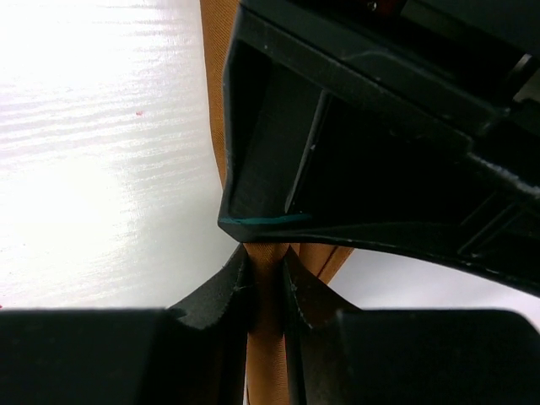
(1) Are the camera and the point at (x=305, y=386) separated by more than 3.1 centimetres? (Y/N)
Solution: Y
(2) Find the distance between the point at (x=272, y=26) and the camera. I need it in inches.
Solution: The point at (x=272, y=26) is at a depth of 2.4 inches.
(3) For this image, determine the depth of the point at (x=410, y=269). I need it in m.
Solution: The estimated depth of the point at (x=410, y=269) from the camera is 0.188 metres.
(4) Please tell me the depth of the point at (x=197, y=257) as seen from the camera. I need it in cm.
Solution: The estimated depth of the point at (x=197, y=257) from the camera is 15.1 centimetres.
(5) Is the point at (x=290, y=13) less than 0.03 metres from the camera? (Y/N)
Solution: N
